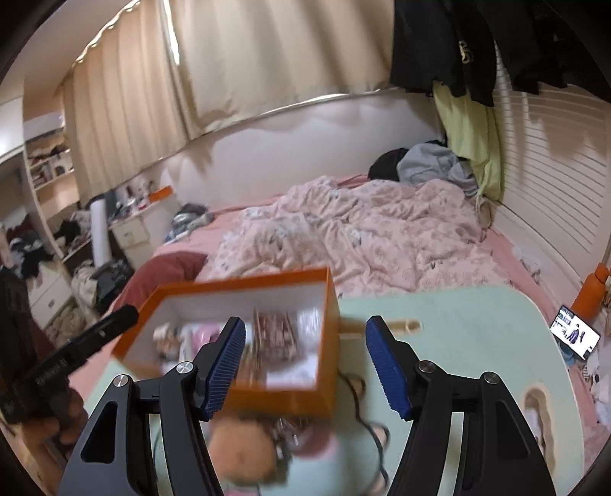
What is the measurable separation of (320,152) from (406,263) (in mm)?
958

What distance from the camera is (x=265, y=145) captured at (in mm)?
1293

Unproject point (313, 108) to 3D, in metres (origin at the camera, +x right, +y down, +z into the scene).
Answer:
(0.045, -0.853, 1.131)

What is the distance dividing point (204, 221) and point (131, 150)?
864 millimetres

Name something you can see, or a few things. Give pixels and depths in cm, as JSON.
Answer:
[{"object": "pale green table", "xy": [477, 324], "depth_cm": 18.2}]

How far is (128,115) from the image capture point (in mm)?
1104

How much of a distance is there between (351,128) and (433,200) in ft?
2.11

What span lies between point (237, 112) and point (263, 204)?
2.013 ft

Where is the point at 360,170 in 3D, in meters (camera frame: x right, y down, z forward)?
(0.329, -0.528, 1.299)

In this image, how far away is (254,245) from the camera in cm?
63.8

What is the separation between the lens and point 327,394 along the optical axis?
0.14 meters

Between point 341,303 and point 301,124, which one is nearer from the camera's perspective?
point 341,303

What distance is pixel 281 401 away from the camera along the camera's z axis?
0.436ft

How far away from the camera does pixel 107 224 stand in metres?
1.30

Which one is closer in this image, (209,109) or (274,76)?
(274,76)

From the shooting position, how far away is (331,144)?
124.0cm

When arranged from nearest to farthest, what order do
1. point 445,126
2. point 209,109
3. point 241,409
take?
point 241,409
point 445,126
point 209,109

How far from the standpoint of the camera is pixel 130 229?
1.26 metres
